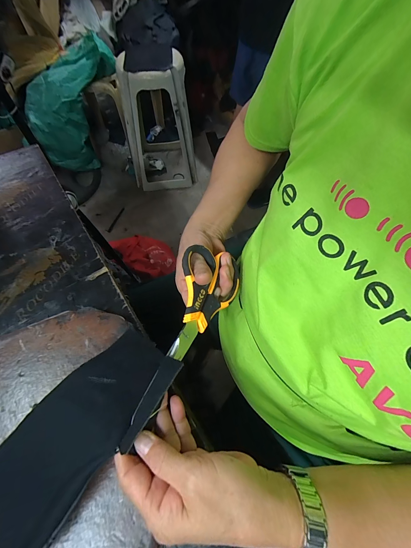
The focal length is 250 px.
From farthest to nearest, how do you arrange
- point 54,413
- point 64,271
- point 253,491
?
point 64,271
point 54,413
point 253,491

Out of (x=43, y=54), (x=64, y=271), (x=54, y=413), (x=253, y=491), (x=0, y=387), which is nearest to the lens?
(x=253, y=491)

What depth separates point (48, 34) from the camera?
1414 millimetres

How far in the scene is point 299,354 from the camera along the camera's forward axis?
0.25m

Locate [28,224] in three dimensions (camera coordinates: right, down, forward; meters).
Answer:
(-0.274, -0.077, 0.380)

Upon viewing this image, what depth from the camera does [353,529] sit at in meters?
0.18

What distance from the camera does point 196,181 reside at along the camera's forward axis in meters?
1.38

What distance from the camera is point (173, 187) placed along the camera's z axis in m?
1.39

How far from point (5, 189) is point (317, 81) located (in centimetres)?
48.1

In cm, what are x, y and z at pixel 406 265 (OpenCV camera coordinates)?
(13.7, -0.6, 17.1)

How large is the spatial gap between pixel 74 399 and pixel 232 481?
0.14 metres

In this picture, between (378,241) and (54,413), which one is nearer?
(378,241)

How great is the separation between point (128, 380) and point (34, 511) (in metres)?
0.11

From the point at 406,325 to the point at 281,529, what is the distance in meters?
0.16

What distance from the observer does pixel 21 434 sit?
20.6 centimetres

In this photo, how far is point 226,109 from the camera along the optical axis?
1465 mm

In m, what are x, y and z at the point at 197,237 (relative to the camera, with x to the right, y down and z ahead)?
(-0.010, -0.049, 0.323)

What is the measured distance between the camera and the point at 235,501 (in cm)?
17.3

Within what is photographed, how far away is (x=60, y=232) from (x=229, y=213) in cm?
25.7

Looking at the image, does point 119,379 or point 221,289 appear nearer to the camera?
point 119,379

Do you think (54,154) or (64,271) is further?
(54,154)

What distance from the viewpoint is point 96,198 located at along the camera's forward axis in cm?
138.6

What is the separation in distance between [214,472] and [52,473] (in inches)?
5.07
